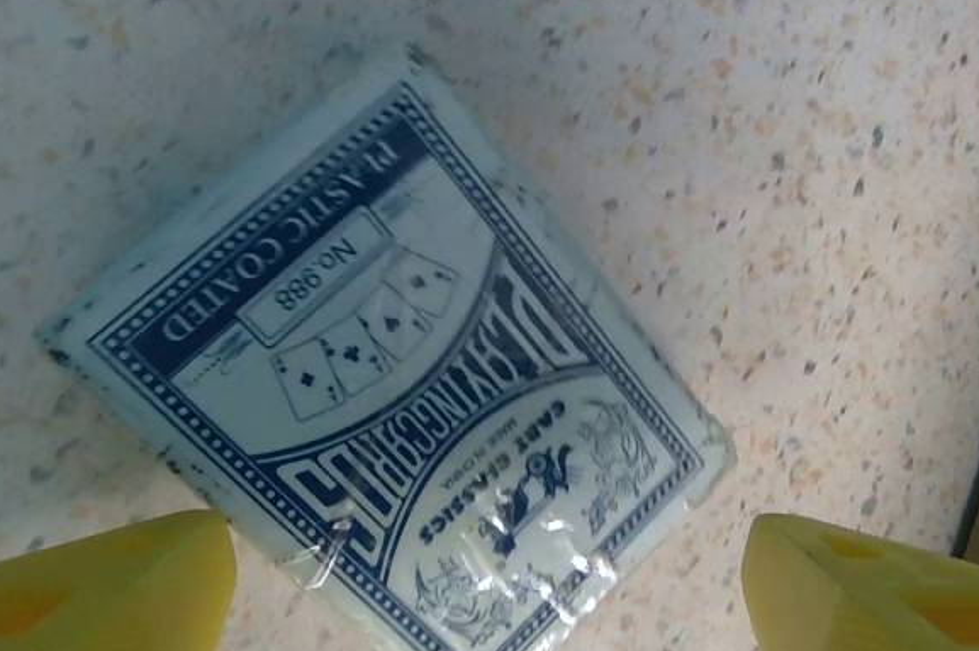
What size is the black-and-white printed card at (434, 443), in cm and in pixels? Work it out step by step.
Actual size ≈ 8.7 cm
Edges: (221, 187), (577, 616)
Size in the image = √((577 - 221)² + (616 - 187)²) = 557 px
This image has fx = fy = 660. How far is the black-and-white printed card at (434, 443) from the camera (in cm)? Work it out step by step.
Distance from the camera = focal length × actual size / size in the image = 660 × 8.7 / 557 = 10.3 cm
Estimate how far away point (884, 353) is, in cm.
14.9
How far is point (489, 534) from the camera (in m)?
0.103
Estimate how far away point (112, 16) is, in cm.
9.7
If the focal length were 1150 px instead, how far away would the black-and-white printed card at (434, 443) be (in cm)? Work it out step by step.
Distance from the camera = focal length × actual size / size in the image = 1150 × 8.7 / 557 = 18.0 cm
